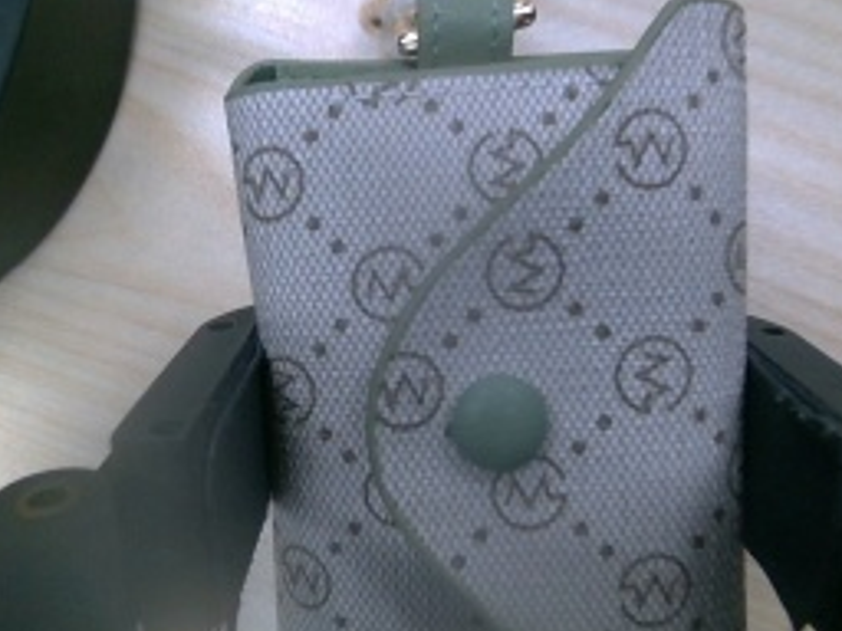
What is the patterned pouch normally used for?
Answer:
It is normally used for carrying small items such as keys or cards.
Find the distance between the green snap button at column 501, row 419 and the grey key pouch at column 501, row 327. Answer in centimeters. Tell me briefly.
Answer:
Just about 1.0 centimetres.
Could you tell me the width of the green snap button at column 501, row 419 in centimeters? Tell me briefly.
Answer:
I'd put it at 1.1 centimetres.
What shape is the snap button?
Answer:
The snap button is round.
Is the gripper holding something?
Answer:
Yes, it is.
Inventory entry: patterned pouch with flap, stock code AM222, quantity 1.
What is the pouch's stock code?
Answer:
The pouch's stock code is AM222.
